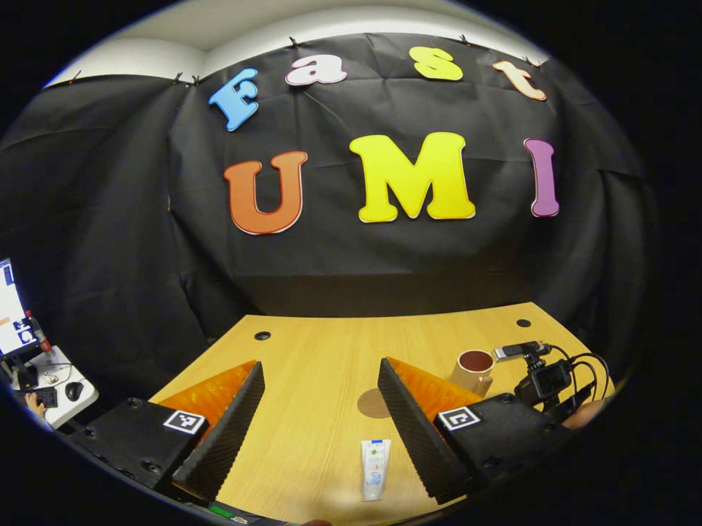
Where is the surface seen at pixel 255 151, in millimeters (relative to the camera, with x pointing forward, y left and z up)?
(657, 309, 430)

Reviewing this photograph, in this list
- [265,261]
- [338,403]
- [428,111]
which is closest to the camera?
[338,403]

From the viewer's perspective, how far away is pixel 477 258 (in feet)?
2.167

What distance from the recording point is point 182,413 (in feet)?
0.183

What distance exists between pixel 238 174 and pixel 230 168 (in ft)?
0.155

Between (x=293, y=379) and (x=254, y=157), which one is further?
(x=254, y=157)

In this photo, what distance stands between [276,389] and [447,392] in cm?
45.3

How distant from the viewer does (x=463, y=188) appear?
60.8 cm

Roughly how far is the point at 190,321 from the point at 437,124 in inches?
46.24

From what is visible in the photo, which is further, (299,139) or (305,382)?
(299,139)

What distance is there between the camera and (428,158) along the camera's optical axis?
59.8cm

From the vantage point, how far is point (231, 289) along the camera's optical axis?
81.0 cm

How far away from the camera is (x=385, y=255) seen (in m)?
0.688

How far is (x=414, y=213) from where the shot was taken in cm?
64.9

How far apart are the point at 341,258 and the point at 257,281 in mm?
317

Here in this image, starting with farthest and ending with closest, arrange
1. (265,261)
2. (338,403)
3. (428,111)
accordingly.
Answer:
(265,261)
(428,111)
(338,403)

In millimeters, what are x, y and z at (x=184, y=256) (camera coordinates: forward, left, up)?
(709, 612, 31)

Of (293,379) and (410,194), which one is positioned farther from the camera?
(410,194)

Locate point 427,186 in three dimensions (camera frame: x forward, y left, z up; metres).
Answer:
(0.622, -0.226, 0.248)

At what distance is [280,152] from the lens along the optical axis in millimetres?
654

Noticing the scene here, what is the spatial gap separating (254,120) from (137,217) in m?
0.549

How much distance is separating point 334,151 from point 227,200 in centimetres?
41.8

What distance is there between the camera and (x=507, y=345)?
1.681ft
